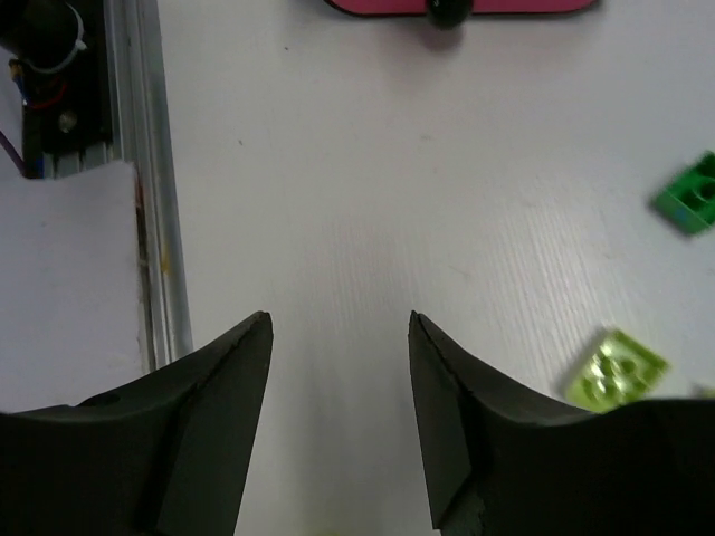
[request] Left or right of the claw is the green plate @ column 623, row 371?
[reply] right
[request] how far away is the green plate @ column 623, row 371 from the camera in this shot
Answer in cm. Leave out the unit.
[reply] 22.9
[request] Tell me whether the dark green square lego @ column 686, row 201 is left or right of the end effector.
[reply] right
[request] Along the gripper's forward direction, how far do the fingertips have left to the dark green square lego @ column 686, row 201? Answer in cm. Leave out the unit.
[reply] 10.1
